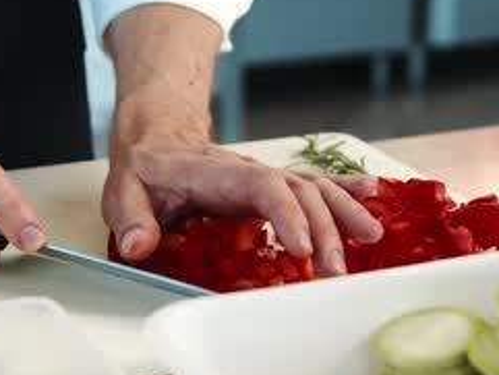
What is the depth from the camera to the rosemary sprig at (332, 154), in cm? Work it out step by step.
Opposite edges: (297, 153), (367, 170)
Physical size parallel to the image plane: about 6.2 cm
Size in pixels = sqrt((367 - 297)^2 + (170 - 153)^2) = 72 px
Focal length: about 1440 px
Distance from the camera = focal length * physical size / size in pixels = 1440 * 6.2 / 72 = 124.0 cm
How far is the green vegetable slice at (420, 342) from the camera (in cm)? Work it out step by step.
Opposite edges: (375, 338), (472, 338)
Physical size parallel to the image plane: about 4.4 cm
Size in pixels = 472 - 375 = 97 px
Distance from the camera = focal length * physical size / size in pixels = 1440 * 4.4 / 97 = 65.3 cm
